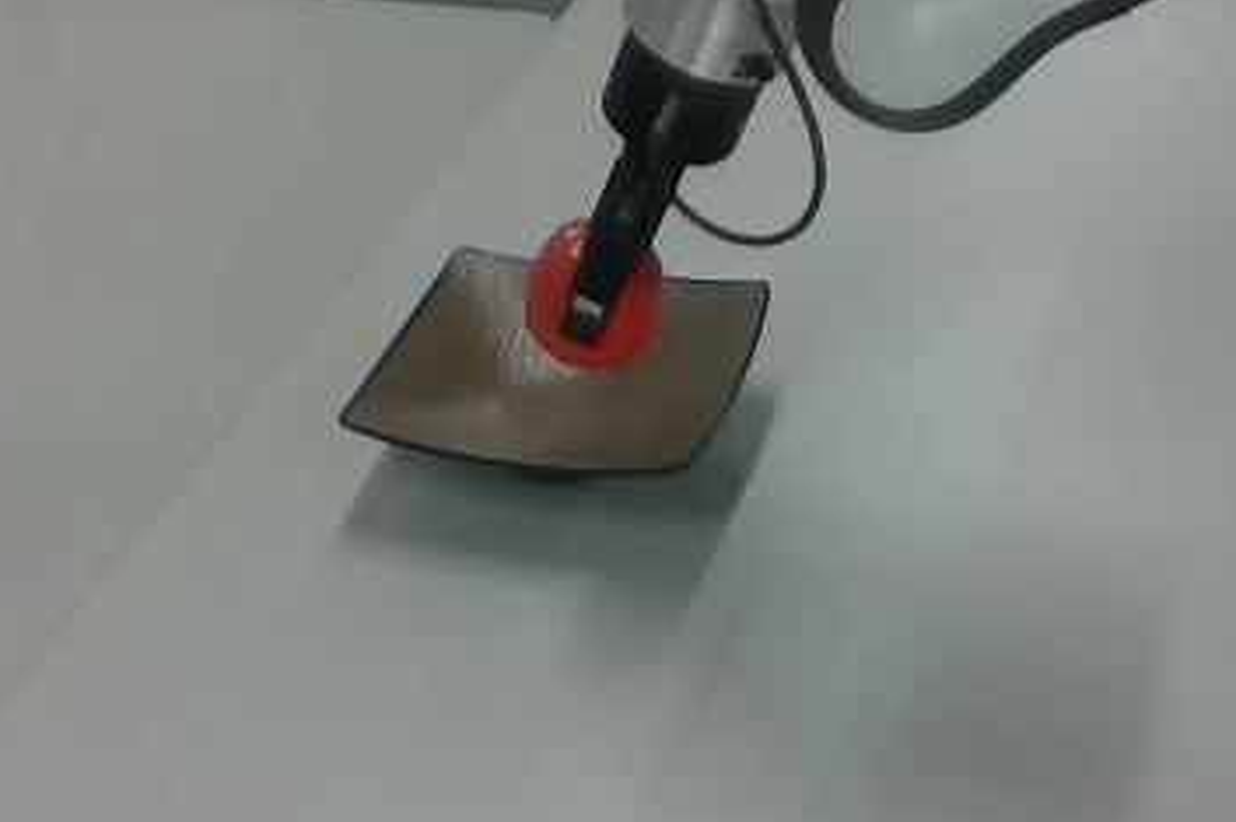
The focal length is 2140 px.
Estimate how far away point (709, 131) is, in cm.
106.1
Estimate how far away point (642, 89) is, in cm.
105.5
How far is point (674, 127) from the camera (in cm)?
105.9
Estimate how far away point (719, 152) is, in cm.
107.7
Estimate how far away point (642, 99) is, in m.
1.058
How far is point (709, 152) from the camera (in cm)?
107.2
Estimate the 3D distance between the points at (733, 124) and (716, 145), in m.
0.014
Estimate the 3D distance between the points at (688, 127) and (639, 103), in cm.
2.7
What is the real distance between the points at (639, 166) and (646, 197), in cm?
1.6
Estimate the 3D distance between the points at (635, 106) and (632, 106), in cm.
0.2
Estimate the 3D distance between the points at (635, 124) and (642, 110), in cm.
0.9
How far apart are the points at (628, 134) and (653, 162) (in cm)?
1.9
